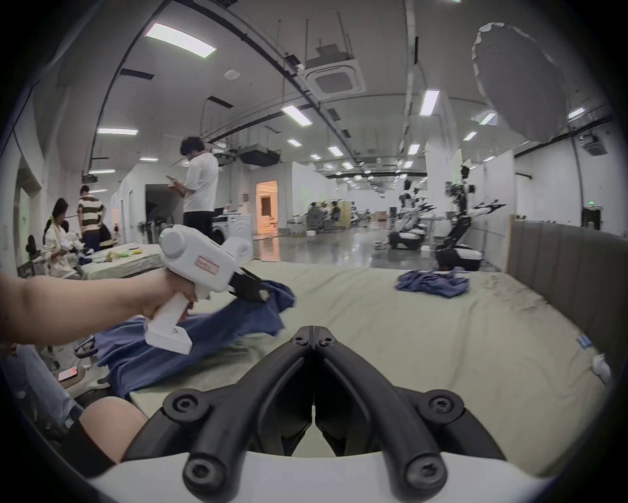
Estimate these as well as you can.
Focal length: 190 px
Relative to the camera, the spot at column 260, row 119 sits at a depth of four hundred forty-seven centimetres.
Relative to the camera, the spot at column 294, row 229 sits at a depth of seven hundred twenty-eight centimetres.
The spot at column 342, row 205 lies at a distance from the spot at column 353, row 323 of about seven hundred twenty-seven centimetres.
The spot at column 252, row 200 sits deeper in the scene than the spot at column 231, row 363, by seven hundred fifty centimetres.
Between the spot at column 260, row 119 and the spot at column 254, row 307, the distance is five hundred ninety-five centimetres.
